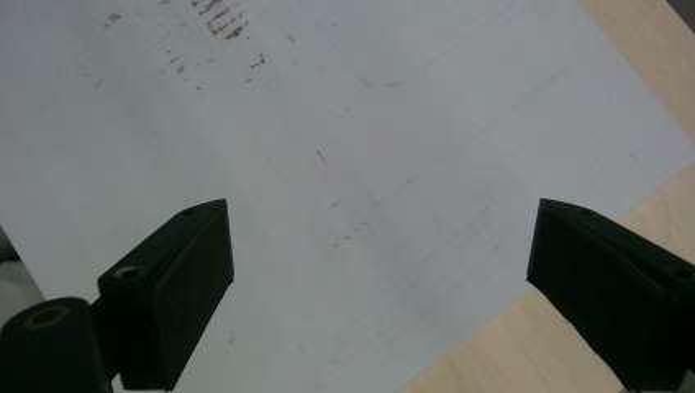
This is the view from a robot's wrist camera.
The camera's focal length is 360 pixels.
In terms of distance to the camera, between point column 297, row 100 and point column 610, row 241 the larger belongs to point column 297, row 100.
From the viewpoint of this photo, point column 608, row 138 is 11.5 inches away.
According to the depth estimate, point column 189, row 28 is 11.7 inches from the camera.
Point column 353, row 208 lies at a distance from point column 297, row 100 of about 3.9 inches.
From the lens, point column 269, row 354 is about 10.6 inches away.
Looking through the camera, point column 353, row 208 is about 11.1 inches away.
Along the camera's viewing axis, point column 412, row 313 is 10.8 inches out.
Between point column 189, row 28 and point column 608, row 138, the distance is 14.3 inches.
